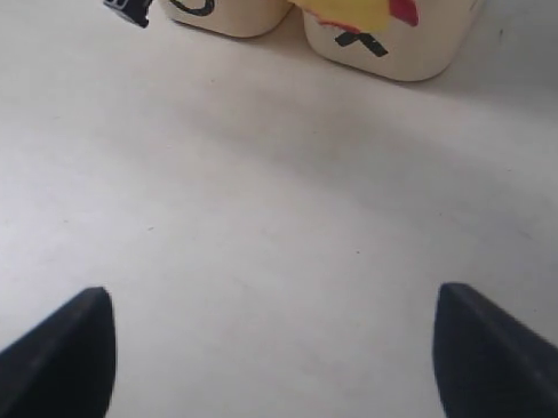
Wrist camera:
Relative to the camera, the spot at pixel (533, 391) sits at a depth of 8 cm.
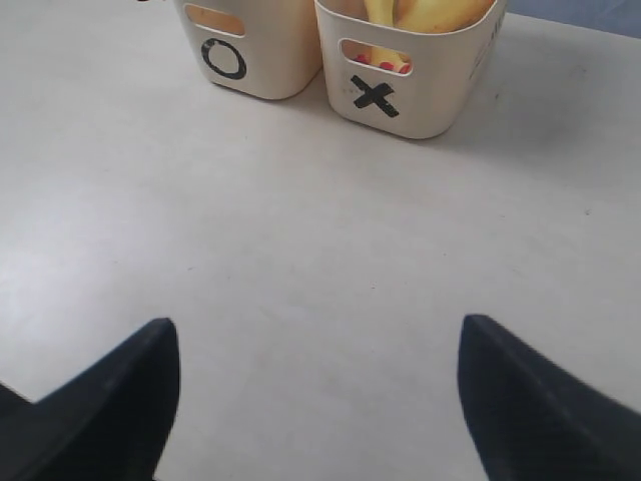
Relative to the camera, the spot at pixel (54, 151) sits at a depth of 58 cm.
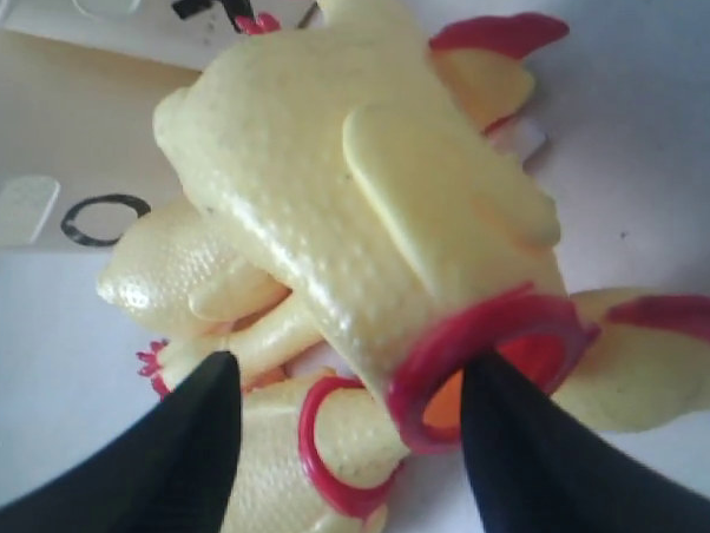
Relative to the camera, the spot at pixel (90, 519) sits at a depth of 6 cm.
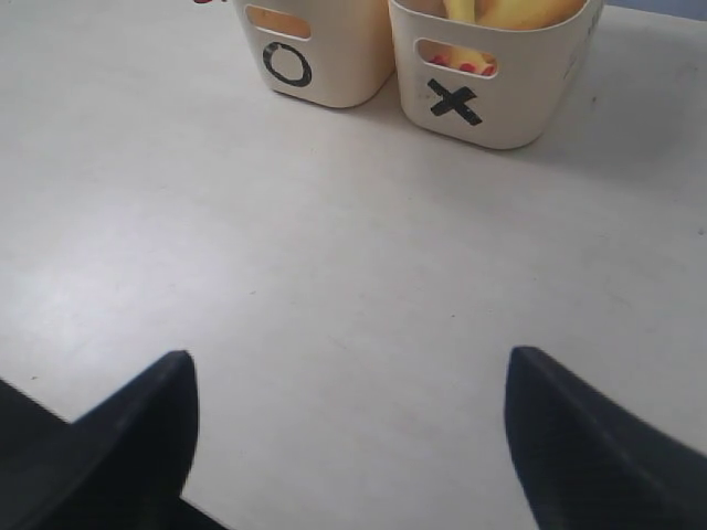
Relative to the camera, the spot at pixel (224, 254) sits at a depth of 51 cm.
